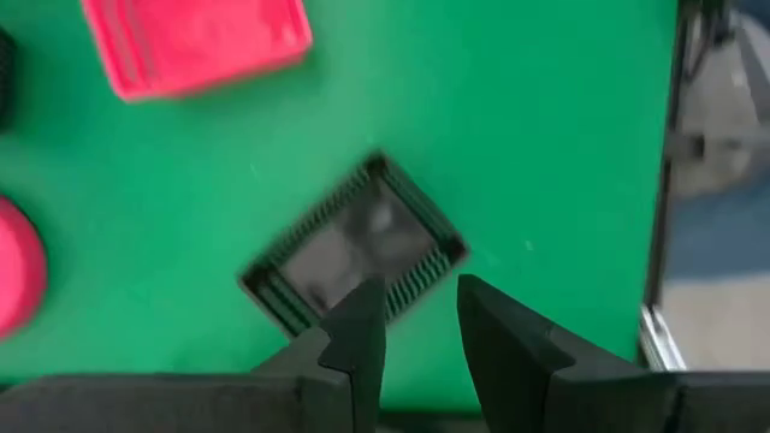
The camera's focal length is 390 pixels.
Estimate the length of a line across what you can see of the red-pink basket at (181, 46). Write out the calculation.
Physical size ~ 14.6 cm
Edges: (99, 50), (306, 50)
Size in the image = 306 - 99 = 207 px
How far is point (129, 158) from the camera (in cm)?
33.8
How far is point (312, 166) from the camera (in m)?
0.345
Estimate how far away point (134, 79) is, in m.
0.297
